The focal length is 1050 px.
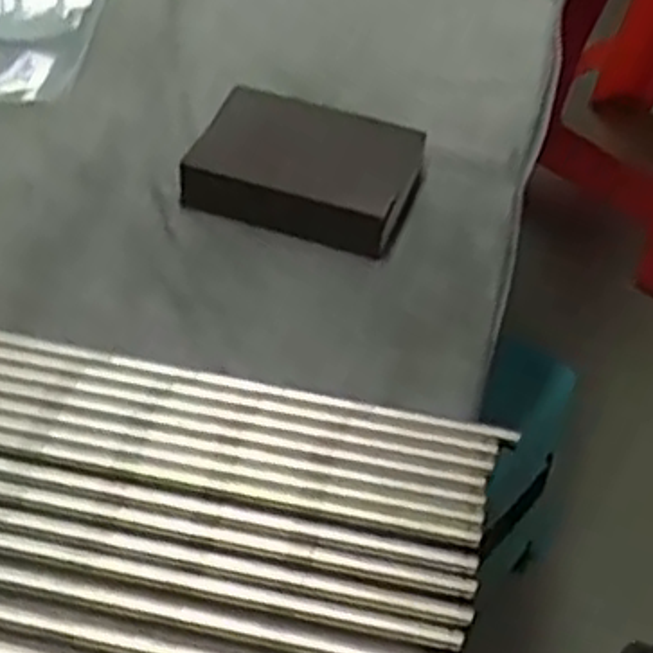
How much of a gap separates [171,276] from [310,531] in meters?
0.144

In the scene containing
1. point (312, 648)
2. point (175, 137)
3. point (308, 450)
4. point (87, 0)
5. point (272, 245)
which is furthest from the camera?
point (87, 0)

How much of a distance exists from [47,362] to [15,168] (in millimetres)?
138

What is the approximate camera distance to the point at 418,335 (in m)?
0.444

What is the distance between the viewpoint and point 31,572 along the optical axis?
1.132ft

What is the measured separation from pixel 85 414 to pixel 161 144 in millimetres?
179

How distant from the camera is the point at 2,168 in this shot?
0.504 m

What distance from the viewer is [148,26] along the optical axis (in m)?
0.604

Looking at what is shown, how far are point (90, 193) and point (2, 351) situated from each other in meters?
0.112

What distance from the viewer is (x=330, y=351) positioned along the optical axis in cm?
42.5

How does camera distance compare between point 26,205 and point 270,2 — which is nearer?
point 26,205

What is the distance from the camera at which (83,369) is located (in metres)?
0.408

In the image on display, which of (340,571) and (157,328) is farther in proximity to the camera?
(157,328)

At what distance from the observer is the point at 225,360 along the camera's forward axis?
42.1 cm

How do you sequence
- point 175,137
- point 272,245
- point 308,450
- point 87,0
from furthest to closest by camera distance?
1. point 87,0
2. point 175,137
3. point 272,245
4. point 308,450

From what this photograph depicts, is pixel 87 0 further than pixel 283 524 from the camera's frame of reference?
Yes

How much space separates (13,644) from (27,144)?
0.279 m

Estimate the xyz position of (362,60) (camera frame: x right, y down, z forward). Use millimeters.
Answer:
(19, -145, 584)

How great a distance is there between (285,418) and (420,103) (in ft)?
0.795

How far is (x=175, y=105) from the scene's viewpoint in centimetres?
54.7

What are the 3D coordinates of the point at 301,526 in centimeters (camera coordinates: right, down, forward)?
(-0.9, 7.0, 36.6)

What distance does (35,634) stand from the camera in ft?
1.077

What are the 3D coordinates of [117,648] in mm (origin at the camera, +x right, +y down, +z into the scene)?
(-67, 103, 328)
